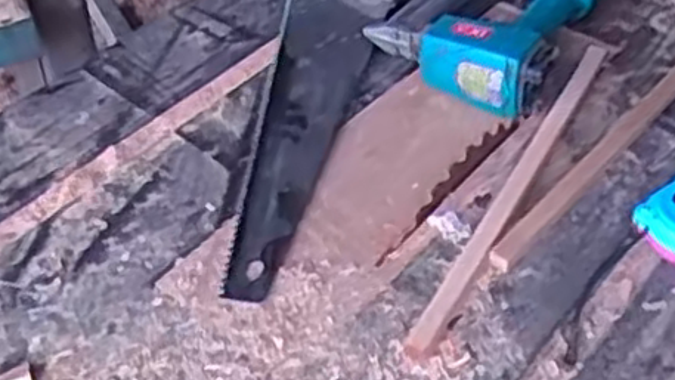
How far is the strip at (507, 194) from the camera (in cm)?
70.5
